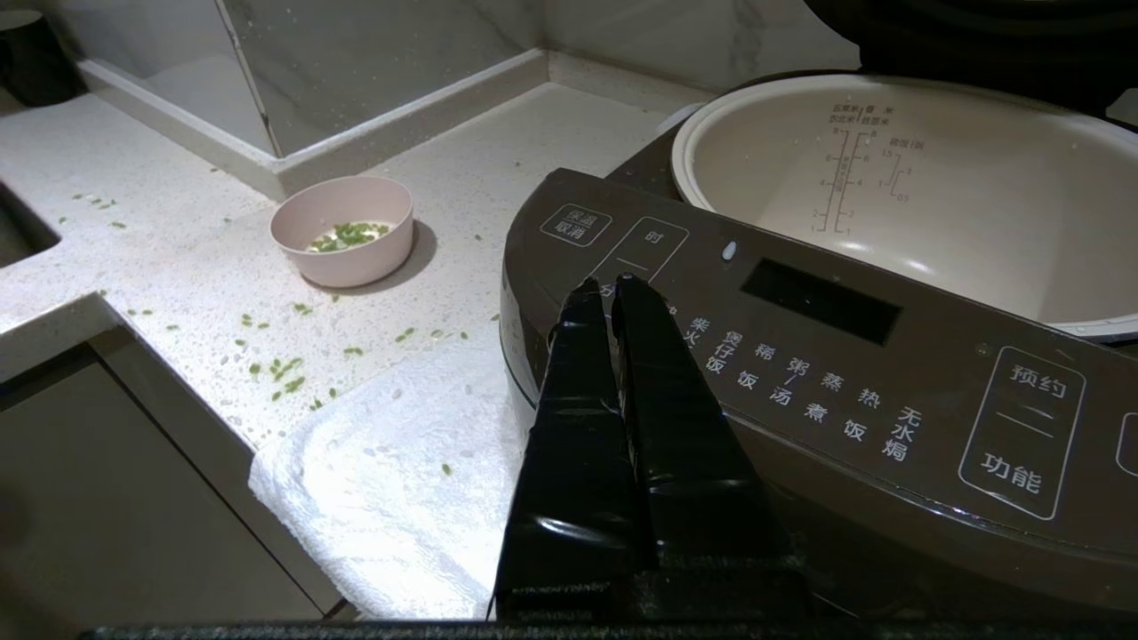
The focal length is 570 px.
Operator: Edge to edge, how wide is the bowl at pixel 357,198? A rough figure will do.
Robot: Around 12 centimetres
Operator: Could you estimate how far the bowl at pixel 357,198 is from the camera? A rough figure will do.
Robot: Around 53 centimetres
